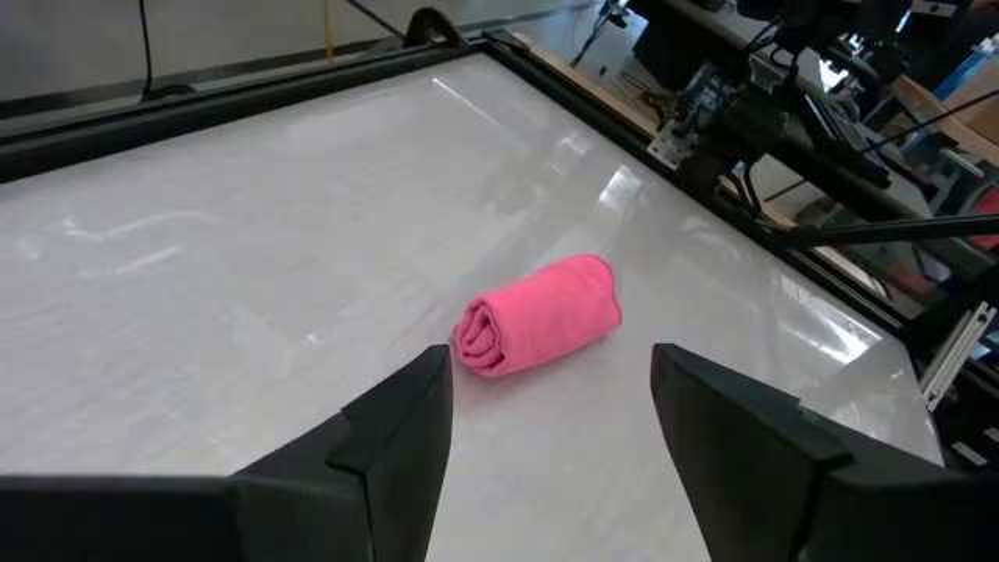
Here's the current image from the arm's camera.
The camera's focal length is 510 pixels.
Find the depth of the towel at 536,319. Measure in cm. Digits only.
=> 33.3
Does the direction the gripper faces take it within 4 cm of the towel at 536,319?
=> no
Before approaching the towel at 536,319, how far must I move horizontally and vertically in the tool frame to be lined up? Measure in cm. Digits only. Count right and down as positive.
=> (1.0, 7.8)
